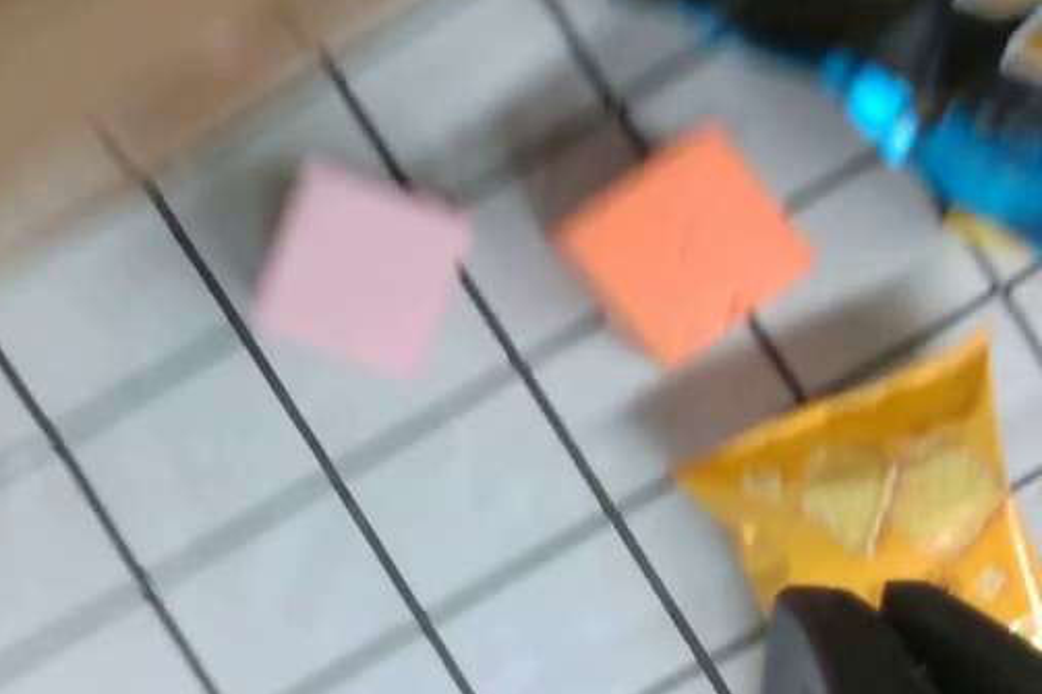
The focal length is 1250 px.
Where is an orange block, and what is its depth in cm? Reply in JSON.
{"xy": [684, 243], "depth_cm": 24.2}
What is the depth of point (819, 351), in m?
0.28
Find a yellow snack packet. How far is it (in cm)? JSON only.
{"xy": [879, 485], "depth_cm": 25.9}
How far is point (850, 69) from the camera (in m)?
0.24
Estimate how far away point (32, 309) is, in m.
0.28
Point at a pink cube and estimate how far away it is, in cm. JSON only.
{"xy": [359, 278], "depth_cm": 24.0}
